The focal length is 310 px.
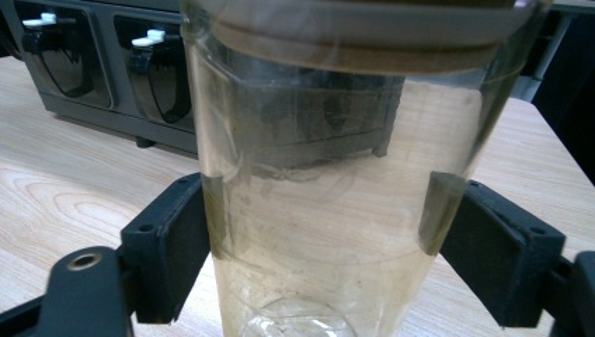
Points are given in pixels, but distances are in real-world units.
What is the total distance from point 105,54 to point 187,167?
0.366ft

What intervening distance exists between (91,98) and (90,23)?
0.243 feet

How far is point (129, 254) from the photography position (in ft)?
0.211

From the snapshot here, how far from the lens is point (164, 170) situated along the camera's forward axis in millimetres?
259

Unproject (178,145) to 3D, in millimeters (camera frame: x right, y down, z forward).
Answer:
(-105, -20, 271)

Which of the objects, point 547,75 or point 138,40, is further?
point 547,75

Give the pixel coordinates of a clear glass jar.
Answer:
(330, 184)

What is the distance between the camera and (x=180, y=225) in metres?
0.073

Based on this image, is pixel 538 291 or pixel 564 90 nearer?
pixel 538 291

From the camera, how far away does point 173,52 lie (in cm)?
21.3

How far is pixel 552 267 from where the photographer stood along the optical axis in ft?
0.214

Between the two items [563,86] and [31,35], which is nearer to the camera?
[31,35]

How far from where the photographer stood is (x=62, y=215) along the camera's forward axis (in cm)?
20.8

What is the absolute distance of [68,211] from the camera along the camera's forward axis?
212 millimetres

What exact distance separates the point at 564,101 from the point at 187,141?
6.521 ft

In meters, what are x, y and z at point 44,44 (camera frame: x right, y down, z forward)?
(-0.194, -0.095, 0.233)

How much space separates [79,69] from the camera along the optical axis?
260 millimetres

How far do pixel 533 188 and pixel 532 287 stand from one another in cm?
26.0
